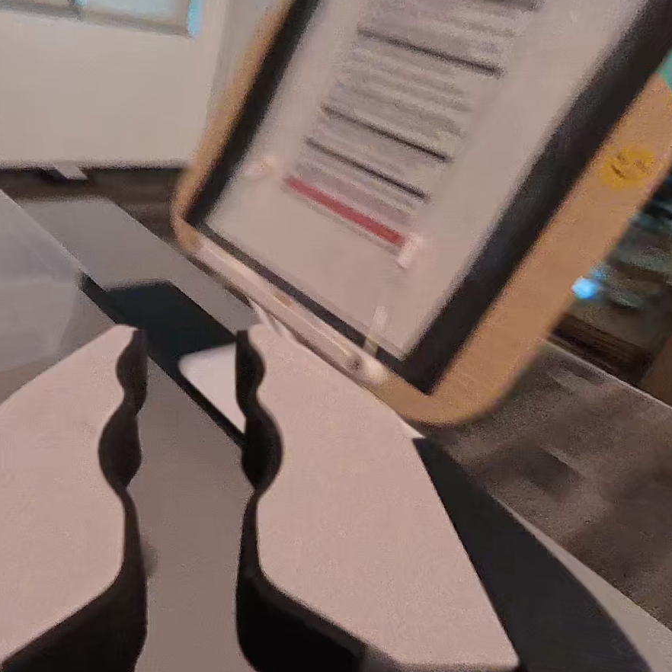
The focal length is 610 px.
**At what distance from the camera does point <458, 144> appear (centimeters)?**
Approx. 42.8 cm.

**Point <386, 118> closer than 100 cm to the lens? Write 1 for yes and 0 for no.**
1

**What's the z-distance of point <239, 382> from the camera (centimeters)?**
Approx. 12.1 cm.

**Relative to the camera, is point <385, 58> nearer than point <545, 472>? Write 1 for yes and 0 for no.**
1

